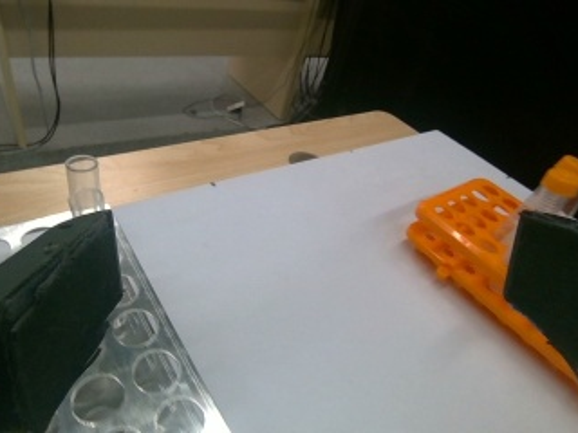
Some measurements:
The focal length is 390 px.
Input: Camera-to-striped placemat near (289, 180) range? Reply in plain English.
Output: This image doesn't seem to have a striped placemat in it.
Input: How far off is point (179, 163) from whoever took this picture? Reply in plain English.
Output: About 43.0 cm from the camera.
Input: Where in the image can you see a tube?
Output: (82, 186)
